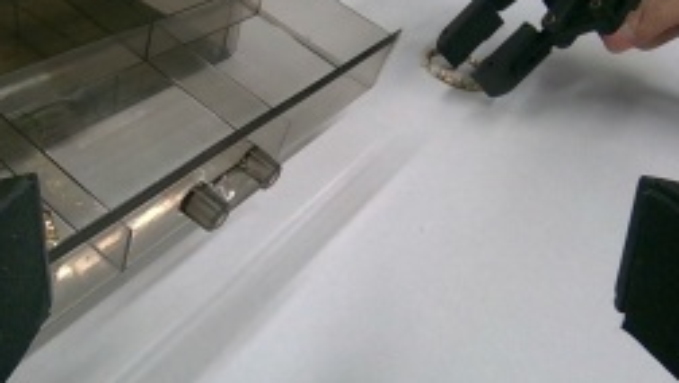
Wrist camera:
Are the camera and pixel (408, 152) separated by more than 10 cm?
A: No
B: Yes
B: Yes
Along the viewing direction, how far away is pixel (410, 214)?
A: 15 cm
B: 45 cm
C: 8 cm
D: 26 cm
D: 26 cm
How far is pixel (200, 236) to pixel (154, 36)?
A: 9 cm
B: 1 cm
C: 2 cm
D: 4 cm
A: 9 cm
How far is pixel (408, 152) to pixel (410, 300)?
A: 9 cm
B: 4 cm
A: 9 cm
What is the depth value of pixel (14, 246)?
A: 5 cm
B: 7 cm
C: 10 cm
B: 7 cm
camera-to-pixel (243, 101) minus camera-to-pixel (200, 236)?
A: 7 cm
B: 3 cm
C: 5 cm
D: 10 cm
A: 7 cm
